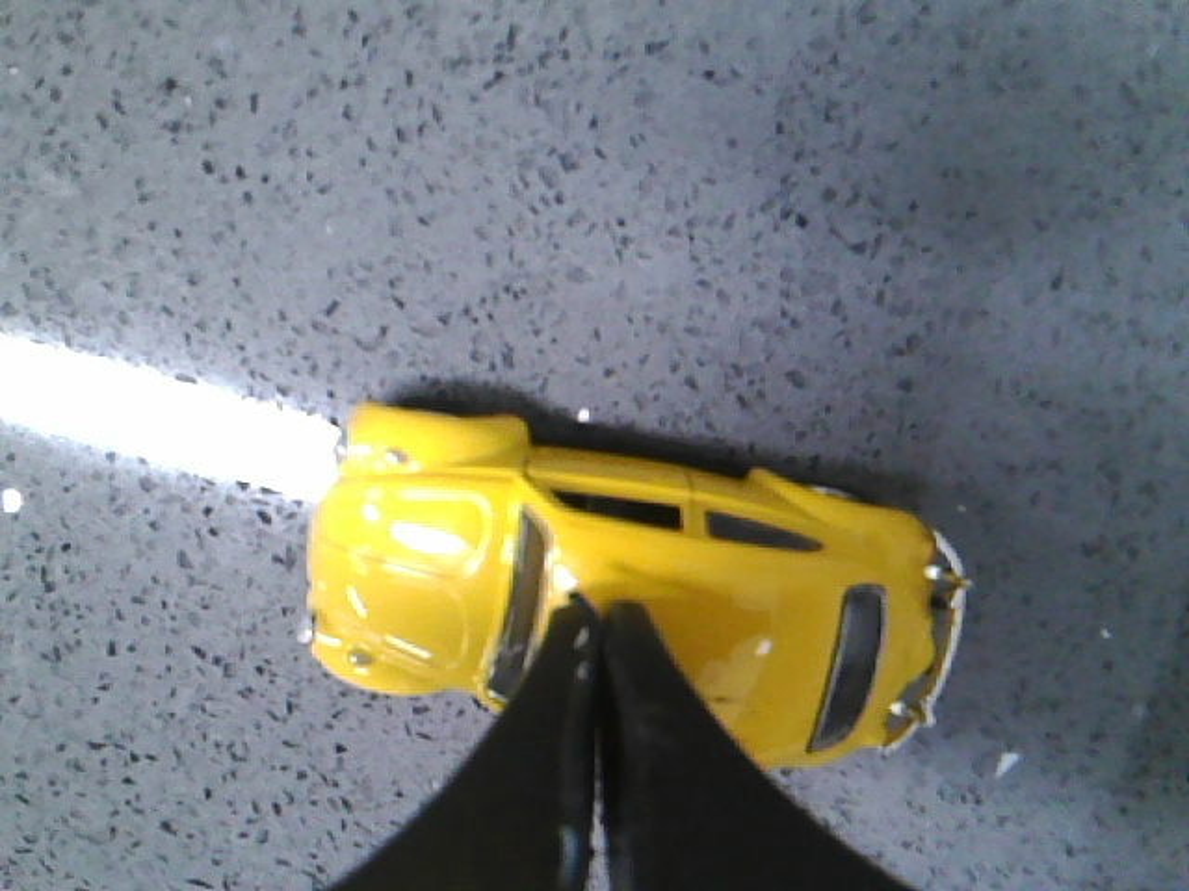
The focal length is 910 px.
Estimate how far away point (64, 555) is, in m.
0.167
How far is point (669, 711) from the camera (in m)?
0.086
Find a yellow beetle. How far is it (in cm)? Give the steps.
Position in the image: (807, 604)
Endpoints: (310, 527), (953, 651)
Apparent size = √((953 - 310)² + (651 - 527)²) = 655 px
Physical size ≈ 10.5 cm
Depth = focal length × physical size / apparent size = 910 × 10.5 / 655 = 14.6 cm
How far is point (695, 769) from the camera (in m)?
0.077
